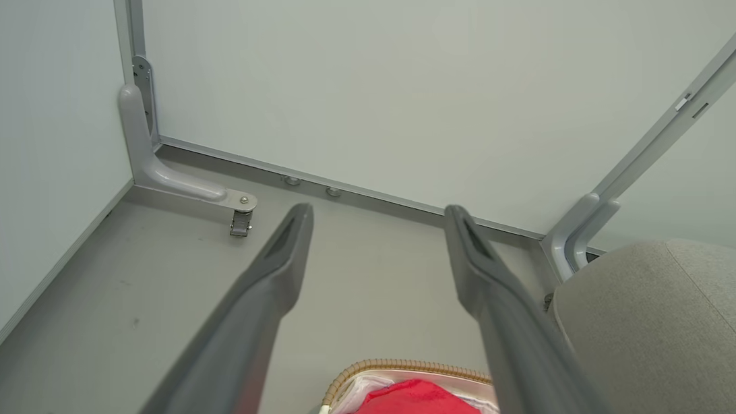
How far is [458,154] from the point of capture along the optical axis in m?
0.679

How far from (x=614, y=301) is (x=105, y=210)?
80.3cm

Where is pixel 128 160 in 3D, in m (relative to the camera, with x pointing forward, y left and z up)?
(0.529, 0.392, 0.076)

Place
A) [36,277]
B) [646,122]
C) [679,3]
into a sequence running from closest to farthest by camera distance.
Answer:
[36,277] → [679,3] → [646,122]

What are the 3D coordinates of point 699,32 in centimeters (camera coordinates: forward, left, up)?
(50.8, -55.7, 29.1)

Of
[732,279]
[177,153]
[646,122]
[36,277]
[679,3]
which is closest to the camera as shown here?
[36,277]

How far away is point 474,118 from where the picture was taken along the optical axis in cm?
62.3

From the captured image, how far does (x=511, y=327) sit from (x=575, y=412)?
18mm

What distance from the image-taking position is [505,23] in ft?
1.672

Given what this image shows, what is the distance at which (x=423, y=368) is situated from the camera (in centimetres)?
41.4

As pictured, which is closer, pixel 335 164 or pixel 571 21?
pixel 571 21

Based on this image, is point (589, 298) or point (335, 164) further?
point (335, 164)

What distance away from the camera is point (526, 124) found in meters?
0.630

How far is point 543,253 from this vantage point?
2.997 ft

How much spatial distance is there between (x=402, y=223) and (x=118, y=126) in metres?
0.595

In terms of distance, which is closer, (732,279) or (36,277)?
(36,277)

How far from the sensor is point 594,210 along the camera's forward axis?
770 millimetres

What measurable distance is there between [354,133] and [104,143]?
40.3 centimetres

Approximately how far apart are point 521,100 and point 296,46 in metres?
0.412

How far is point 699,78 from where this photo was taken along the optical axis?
56.5cm

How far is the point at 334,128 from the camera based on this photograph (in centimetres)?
64.0

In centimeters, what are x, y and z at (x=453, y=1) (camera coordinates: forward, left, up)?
(48.9, -13.1, 31.5)

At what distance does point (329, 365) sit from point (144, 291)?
317 millimetres
